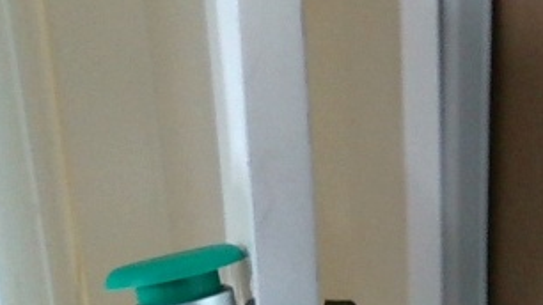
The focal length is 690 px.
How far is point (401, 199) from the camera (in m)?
0.228
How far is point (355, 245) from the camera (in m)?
0.282
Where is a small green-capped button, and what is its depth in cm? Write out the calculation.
Position in the image: (185, 275)
Edge pixels: (171, 253), (183, 302)
Size in pixels = √((183 − 171)² + (302 − 253)²) = 50 px
Real size ≈ 1.2 cm
Depth = focal length × real size / size in pixels = 690 × 1.2 / 50 = 16.6 cm
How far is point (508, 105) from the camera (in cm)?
21.6
